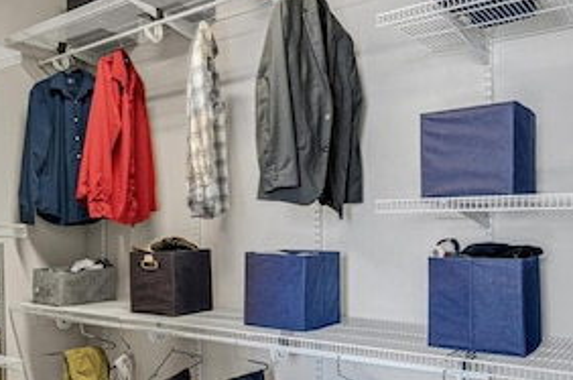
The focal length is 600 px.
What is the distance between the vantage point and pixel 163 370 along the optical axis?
2952 millimetres

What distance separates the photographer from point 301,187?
2.24 m

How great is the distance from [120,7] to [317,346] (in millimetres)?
1758

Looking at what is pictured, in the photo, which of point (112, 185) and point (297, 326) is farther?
point (112, 185)

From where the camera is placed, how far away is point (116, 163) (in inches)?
112

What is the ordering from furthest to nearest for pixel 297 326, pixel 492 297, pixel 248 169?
pixel 248 169 > pixel 297 326 > pixel 492 297

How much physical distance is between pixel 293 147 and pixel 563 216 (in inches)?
35.7

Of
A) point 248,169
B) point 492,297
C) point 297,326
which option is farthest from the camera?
point 248,169

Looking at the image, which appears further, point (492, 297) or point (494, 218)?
point (494, 218)

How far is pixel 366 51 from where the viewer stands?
247 centimetres

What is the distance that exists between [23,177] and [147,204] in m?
0.68

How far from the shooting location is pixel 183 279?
250 cm

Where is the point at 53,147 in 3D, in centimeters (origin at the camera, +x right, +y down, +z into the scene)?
(-121, -22, 296)

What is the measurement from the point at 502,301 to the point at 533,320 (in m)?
0.16

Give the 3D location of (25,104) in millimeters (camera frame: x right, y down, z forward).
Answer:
(-1388, -451, 3026)

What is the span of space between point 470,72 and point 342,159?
0.53 metres

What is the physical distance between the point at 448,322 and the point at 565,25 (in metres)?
1.02

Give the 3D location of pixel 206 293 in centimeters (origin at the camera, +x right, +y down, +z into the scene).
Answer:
(-37, 47, 264)

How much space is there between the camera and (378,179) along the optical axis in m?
2.41

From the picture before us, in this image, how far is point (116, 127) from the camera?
9.27 ft

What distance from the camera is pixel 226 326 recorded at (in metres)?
2.26

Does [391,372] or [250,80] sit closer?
[391,372]

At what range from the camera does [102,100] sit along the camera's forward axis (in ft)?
9.34
